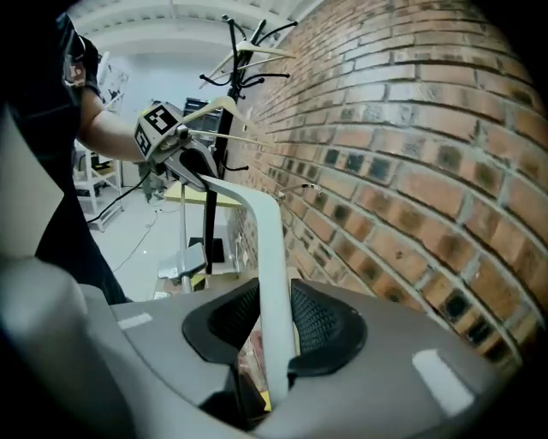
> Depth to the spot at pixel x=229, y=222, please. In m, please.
1.762 m.
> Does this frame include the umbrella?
No.
